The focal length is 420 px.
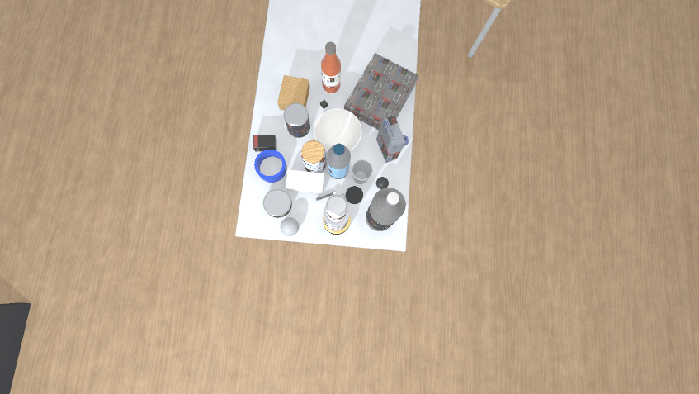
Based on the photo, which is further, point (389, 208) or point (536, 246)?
point (536, 246)

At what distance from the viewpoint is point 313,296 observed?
206.0 centimetres

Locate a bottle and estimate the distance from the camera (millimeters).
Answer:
(385,209), 1037 millimeters

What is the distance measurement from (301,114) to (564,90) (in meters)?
1.765

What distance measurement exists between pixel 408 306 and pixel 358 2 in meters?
1.387

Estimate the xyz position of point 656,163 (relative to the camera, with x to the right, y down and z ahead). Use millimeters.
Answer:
(1684, -186, 2261)

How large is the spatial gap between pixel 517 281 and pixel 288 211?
1.386m

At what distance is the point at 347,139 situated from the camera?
134.8 cm

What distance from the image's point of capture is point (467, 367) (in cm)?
202.0

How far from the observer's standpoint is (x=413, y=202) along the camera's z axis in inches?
85.41

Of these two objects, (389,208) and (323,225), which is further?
(323,225)

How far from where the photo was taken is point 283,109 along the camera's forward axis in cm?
135.7

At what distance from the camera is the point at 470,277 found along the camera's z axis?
6.904 ft

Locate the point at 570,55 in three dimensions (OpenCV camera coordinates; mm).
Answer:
(1270, -811, 2371)

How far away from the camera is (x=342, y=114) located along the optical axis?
1.345m

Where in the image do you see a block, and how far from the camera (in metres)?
(304,181), 1.274 metres

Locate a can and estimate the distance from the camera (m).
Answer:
(336, 208), 1.024 m

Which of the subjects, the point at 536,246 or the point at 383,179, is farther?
the point at 536,246

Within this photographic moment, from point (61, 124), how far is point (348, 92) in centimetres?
169.0

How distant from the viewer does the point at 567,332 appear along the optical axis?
2069mm
